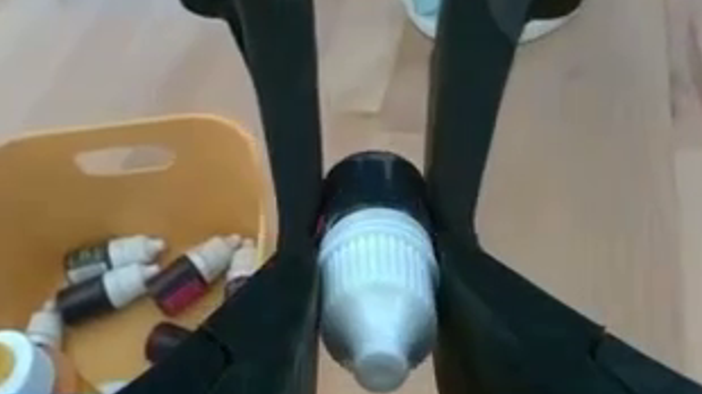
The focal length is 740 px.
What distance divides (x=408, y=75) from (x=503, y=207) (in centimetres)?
10.9

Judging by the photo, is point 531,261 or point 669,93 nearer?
point 531,261

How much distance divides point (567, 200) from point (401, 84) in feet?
0.39

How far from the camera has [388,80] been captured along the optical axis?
1.380 ft

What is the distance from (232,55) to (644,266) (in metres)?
0.27

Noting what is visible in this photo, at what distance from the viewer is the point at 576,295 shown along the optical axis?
0.32m

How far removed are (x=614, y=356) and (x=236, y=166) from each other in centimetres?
25.5

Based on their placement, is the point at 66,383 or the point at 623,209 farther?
the point at 623,209

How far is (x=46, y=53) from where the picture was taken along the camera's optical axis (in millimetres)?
513

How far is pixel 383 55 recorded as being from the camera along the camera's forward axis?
1.431ft

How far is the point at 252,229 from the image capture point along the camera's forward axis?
1.109 feet

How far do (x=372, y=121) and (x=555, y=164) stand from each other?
0.324 feet

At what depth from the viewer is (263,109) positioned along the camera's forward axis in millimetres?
128

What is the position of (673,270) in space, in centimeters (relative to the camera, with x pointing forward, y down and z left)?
(31.5, 2.9, -13.1)

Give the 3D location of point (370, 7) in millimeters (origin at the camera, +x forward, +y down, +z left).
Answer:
(469, -122, -12)

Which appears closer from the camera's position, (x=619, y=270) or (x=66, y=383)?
(x=66, y=383)

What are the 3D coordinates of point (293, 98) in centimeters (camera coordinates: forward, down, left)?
(12.8, -1.7, 1.0)

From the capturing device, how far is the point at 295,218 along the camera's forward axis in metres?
0.13

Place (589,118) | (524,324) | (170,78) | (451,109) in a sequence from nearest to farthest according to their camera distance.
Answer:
(524,324) → (451,109) → (589,118) → (170,78)

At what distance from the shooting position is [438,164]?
0.431ft

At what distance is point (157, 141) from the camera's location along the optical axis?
31.0 cm

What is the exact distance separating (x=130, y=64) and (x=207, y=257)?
0.20 meters

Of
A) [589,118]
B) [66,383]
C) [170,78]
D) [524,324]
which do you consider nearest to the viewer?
[524,324]
